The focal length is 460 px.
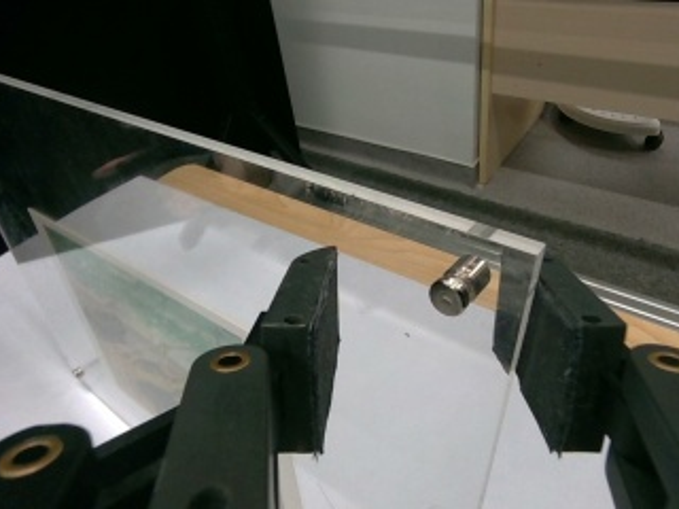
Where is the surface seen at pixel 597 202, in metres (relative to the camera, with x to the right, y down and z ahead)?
(0.792, -0.160, 1.344)

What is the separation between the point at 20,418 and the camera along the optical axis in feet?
1.208

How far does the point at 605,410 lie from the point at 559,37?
128.4 cm

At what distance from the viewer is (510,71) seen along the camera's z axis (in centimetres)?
123.5

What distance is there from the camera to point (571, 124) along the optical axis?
1701 mm

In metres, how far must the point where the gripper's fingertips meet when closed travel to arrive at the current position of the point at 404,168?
1.577

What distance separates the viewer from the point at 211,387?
0.213ft

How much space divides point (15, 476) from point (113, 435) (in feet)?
1.078

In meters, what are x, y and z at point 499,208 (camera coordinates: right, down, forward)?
(0.504, -0.143, 1.404)

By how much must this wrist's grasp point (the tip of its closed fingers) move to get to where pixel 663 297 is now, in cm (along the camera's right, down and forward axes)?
(77.5, 10.0, 94.6)

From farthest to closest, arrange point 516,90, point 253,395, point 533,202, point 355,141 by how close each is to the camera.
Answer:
point 355,141, point 533,202, point 516,90, point 253,395

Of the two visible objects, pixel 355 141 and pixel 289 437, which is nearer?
pixel 289 437

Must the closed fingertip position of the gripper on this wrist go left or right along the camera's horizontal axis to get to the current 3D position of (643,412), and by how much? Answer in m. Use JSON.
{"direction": "right", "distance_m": 0.022}

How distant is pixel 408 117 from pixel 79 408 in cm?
135.1

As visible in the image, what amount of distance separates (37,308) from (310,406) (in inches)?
18.69

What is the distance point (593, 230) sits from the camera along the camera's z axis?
4.143ft

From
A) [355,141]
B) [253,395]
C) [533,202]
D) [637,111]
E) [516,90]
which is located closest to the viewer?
[253,395]

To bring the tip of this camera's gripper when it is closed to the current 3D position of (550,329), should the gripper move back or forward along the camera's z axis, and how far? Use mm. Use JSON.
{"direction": "back", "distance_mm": 34}

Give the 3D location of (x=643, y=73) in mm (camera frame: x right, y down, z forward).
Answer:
(730, -436, 1035)

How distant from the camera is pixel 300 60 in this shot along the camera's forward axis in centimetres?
164.5

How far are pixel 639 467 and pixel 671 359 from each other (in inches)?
0.65

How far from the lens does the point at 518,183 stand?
1.483 m

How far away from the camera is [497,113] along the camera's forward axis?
1.403 meters

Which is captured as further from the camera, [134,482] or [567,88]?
[567,88]

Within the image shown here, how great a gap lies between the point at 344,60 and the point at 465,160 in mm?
518

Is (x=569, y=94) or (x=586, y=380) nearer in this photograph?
(x=586, y=380)

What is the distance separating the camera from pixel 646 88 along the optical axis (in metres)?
1.049
